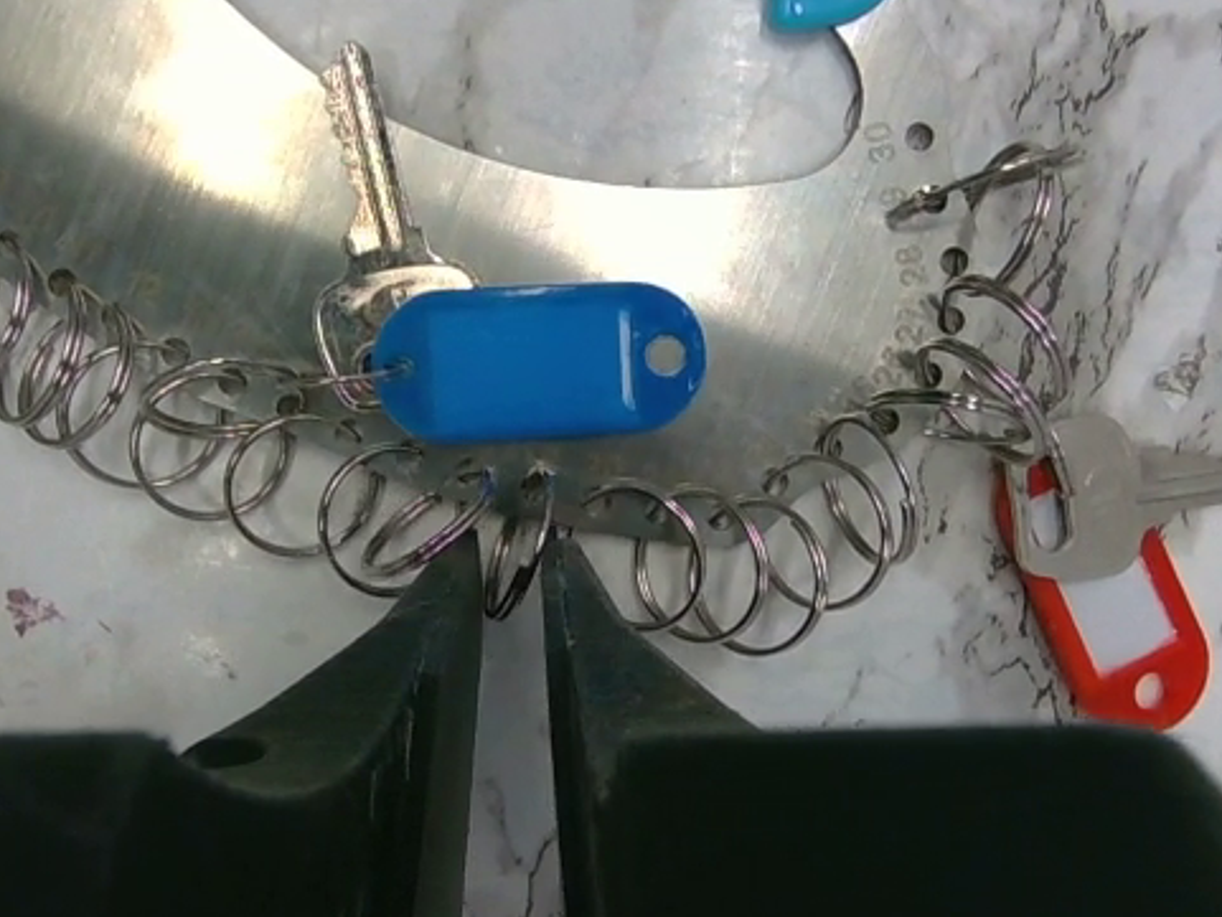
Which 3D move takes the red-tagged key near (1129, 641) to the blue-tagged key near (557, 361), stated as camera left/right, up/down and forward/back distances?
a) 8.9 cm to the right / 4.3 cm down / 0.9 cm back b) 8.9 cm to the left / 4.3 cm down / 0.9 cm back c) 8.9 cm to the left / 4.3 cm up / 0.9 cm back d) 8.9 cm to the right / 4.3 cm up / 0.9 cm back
c
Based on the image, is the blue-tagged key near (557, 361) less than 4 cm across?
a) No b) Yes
b
